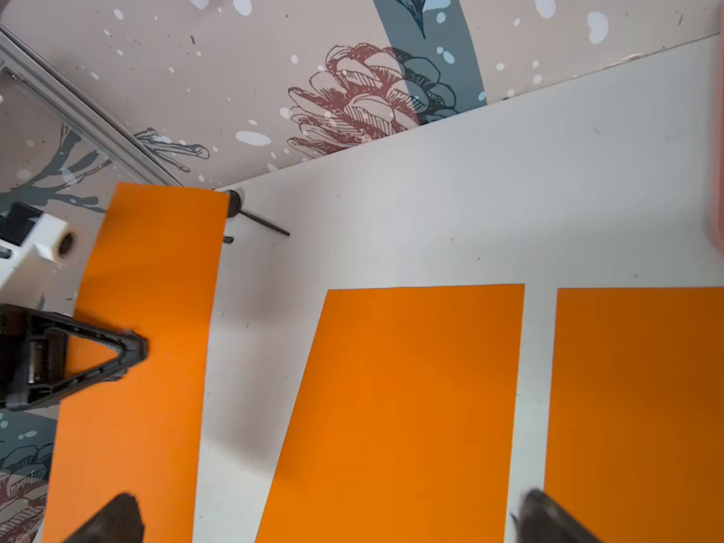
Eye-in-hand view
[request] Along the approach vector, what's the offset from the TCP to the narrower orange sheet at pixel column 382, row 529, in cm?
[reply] 12.7 cm
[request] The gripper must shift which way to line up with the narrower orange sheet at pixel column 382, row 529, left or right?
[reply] right
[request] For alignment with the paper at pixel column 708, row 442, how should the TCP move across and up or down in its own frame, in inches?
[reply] right 8.6 in and down 3.3 in
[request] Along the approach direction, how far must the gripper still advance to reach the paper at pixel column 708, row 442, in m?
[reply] 0.100 m
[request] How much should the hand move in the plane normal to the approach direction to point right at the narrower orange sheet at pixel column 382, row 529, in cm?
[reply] right 4.2 cm and down 19.9 cm
